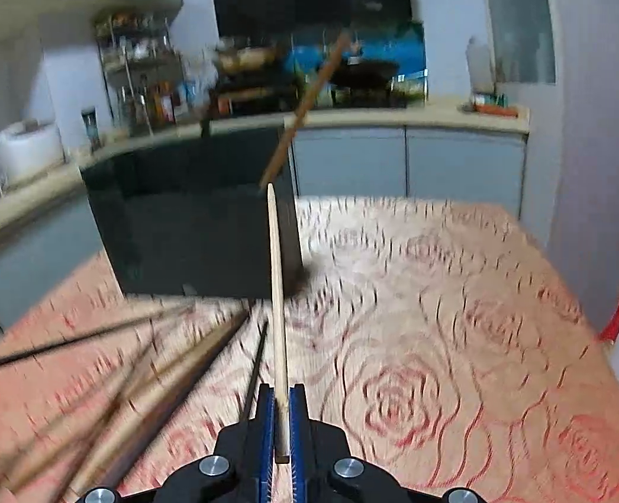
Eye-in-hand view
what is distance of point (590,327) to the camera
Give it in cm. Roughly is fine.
27 centimetres
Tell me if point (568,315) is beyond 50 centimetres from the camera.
No
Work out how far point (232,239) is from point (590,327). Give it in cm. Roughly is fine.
35 centimetres
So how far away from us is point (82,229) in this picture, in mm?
861 millimetres
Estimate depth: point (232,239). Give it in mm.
324 millimetres
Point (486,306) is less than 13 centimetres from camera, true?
No
